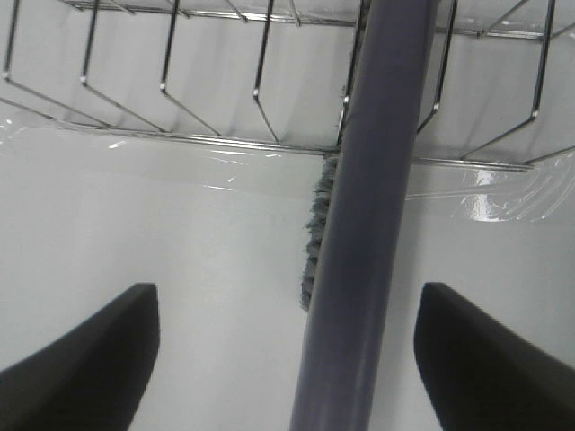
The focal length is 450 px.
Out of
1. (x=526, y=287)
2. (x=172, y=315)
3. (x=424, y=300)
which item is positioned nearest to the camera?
(x=424, y=300)

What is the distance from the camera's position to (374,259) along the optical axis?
18.3 centimetres

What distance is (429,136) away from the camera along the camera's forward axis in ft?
0.913

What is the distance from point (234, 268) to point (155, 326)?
174 millimetres

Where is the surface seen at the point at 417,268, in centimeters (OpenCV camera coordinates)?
(8.0, 4.3, 27.9)

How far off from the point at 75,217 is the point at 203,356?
126mm

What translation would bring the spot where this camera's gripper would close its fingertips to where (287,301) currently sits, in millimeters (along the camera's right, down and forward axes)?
(-1, 33, 167)

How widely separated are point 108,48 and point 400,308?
0.254 metres

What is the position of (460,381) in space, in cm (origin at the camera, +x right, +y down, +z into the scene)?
(3.7, 3.9, 9.7)

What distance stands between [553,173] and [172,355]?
263mm

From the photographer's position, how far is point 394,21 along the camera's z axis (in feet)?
0.669

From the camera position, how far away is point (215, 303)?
29.3cm

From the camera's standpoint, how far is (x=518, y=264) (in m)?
0.272

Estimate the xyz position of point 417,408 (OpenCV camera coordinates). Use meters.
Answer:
(0.080, 0.128, 0.278)

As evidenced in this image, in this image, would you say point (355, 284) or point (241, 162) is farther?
point (241, 162)

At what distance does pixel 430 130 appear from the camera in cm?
27.8

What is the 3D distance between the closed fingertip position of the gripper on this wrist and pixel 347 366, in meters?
0.069

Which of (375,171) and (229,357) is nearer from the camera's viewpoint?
(375,171)

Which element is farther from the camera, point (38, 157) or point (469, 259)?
point (38, 157)

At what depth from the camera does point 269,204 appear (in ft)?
0.950

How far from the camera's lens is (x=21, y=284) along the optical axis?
0.307 m

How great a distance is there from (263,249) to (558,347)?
186 mm

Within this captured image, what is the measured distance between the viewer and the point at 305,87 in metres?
0.287

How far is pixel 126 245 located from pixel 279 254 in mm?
103

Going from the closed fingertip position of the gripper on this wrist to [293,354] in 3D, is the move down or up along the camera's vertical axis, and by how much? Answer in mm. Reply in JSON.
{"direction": "down", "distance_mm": 67}

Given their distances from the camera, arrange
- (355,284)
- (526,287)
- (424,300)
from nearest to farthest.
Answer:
(424,300) → (355,284) → (526,287)

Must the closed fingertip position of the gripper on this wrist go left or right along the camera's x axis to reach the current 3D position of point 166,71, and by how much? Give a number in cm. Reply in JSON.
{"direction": "left", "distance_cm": 5.7}
